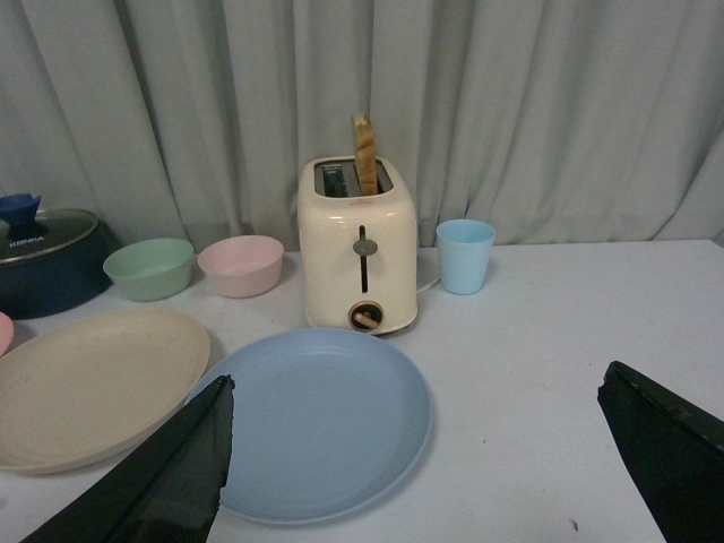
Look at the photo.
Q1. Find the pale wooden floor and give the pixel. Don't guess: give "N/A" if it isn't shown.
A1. N/A

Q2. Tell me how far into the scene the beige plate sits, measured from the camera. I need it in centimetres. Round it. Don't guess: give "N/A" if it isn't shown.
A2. ~48 cm

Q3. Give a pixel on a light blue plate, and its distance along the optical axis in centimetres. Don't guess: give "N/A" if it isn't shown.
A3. <317, 417>, 43 cm

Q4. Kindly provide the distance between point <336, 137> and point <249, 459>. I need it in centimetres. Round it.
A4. ~43 cm

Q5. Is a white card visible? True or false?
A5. false

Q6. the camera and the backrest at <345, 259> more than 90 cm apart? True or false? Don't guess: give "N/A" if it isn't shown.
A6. N/A

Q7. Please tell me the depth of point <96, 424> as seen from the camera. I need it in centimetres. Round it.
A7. ~43 cm

